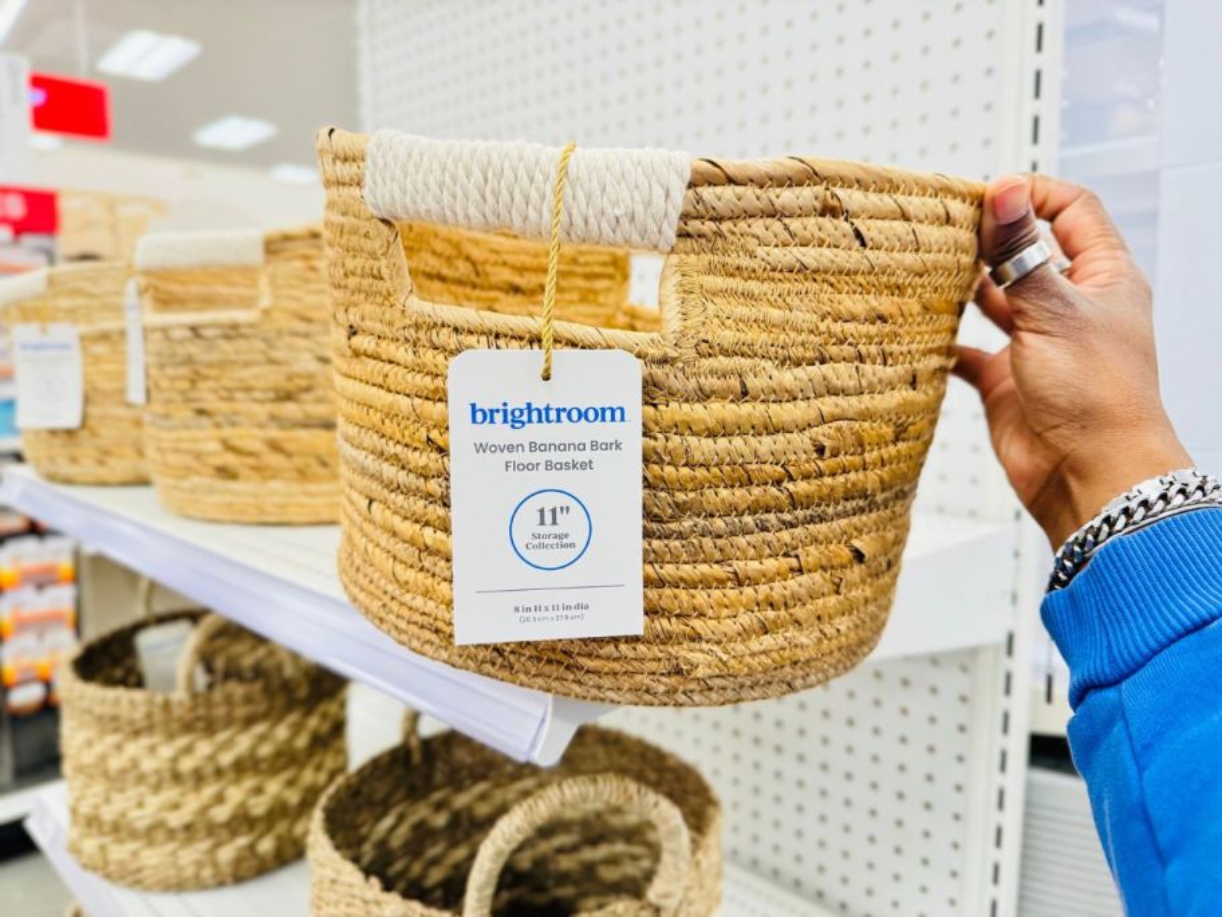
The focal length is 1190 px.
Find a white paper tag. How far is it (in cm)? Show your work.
Location: (546, 495)
Edge pixels: (535, 350), (546, 637)
Apparent size = √((546 - 535)² + (637 - 350)²) = 287 px
Physical size ≈ 11.4 cm
Distance from the camera = focal length · physical size / apparent size = 1190 · 11.4 / 287 = 47.3 cm
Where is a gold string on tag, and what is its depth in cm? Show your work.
Location: (555, 260)
Edge pixels: (544, 381), (571, 142)
Apparent size = √((571 - 544)² + (381 - 142)²) = 241 px
Physical size ≈ 9.2 cm
Distance from the camera = focal length · physical size / apparent size = 1190 · 9.2 / 241 = 45.4 cm
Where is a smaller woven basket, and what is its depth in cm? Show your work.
Location: (239, 376)
Edge pixels: (223, 233), (257, 520)
Apparent size = √((257 - 223)² + (520 - 233)²) = 289 px
Physical size ≈ 20.1 cm
Distance from the camera = focal length · physical size / apparent size = 1190 · 20.1 / 289 = 82.8 cm
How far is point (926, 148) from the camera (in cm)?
87.5
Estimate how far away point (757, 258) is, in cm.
46.6
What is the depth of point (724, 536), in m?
0.488
